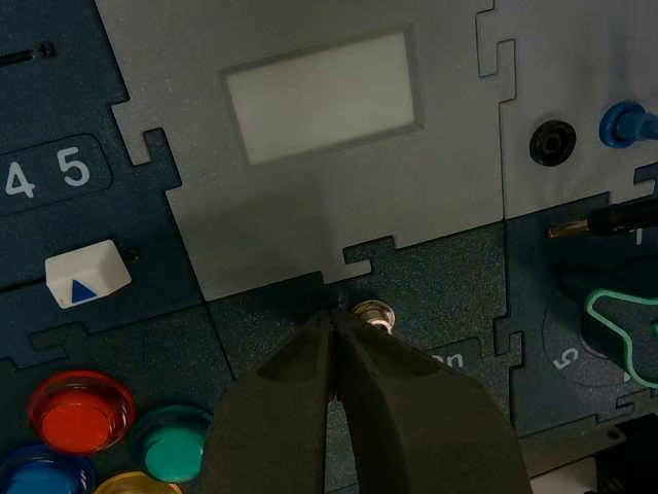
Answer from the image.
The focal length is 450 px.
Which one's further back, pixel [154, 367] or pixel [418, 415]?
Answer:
Pixel [154, 367].
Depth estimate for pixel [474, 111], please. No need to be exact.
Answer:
Roughly 131 mm.
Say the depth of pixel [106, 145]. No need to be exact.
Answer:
Roughly 113 mm.
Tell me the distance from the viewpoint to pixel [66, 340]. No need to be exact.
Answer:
Roughly 131 mm.
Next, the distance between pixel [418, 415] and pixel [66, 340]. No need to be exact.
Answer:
Roughly 111 mm.
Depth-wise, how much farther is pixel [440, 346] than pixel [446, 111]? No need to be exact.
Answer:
Roughly 32 mm.
